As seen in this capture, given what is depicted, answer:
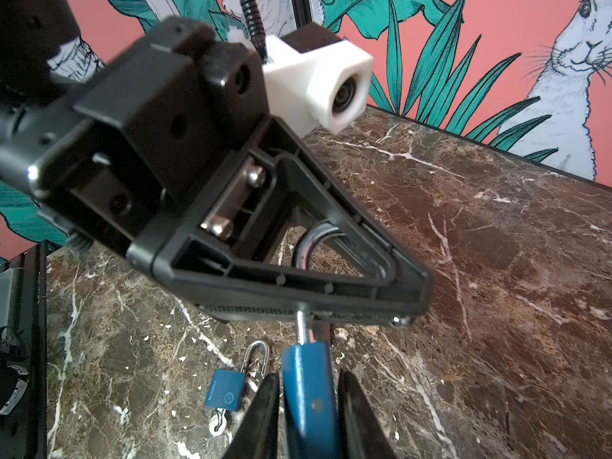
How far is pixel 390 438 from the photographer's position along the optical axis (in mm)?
230

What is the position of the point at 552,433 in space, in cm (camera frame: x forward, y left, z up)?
(21.0, -20.6, -15.9)

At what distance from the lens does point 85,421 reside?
0.30 metres

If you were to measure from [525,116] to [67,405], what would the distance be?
28.99 inches

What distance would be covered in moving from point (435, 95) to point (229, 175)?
541 millimetres

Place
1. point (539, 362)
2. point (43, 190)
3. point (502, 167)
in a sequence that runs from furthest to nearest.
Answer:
point (502, 167) > point (539, 362) > point (43, 190)

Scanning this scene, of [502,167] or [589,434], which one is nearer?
[589,434]

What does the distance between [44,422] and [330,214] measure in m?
0.45

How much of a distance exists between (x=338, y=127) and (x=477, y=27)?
413 mm

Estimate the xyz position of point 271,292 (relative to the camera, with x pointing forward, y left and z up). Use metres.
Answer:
(0.074, 0.010, -0.017)

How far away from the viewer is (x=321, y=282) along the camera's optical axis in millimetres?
80

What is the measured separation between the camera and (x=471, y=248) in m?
0.33

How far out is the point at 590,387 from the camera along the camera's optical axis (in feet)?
0.73

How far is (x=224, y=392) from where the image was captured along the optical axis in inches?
10.69

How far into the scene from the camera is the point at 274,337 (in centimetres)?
31.1

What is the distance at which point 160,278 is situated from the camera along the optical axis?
0.234ft

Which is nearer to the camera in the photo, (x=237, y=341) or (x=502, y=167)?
(x=237, y=341)

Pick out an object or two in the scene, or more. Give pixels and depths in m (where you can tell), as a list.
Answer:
- blue padlock [225, 392]: 0.271 m
- key ring [220, 423]
